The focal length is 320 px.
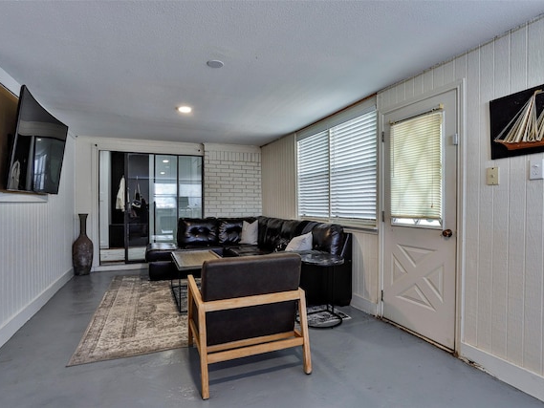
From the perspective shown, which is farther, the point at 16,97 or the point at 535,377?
the point at 16,97

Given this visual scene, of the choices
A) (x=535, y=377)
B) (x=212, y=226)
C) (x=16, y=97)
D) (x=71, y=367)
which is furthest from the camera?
(x=212, y=226)

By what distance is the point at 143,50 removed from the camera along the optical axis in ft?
7.91

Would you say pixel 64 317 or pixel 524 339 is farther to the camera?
pixel 64 317

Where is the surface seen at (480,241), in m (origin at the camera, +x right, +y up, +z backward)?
(1.51, -0.27, -2.28)

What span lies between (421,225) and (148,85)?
2829 mm

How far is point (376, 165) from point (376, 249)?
2.89 ft

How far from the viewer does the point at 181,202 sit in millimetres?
6431

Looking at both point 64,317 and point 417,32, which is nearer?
point 417,32

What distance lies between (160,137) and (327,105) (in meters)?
3.25

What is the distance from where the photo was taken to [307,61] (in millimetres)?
2566

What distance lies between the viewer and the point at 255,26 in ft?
6.75

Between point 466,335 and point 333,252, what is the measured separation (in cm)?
146

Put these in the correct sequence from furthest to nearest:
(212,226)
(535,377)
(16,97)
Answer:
(212,226) → (16,97) → (535,377)

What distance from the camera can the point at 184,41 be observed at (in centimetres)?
227

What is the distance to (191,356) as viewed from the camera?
8.29ft

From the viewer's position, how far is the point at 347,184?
3885 mm

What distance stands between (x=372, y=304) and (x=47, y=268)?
3862mm

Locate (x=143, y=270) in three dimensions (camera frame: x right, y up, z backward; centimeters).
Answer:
(-223, -117, -576)

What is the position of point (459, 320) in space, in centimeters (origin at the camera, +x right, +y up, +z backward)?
(144, -90, -244)

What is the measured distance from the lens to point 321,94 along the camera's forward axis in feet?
11.0

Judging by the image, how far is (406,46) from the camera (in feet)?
7.54

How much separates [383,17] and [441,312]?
2246mm
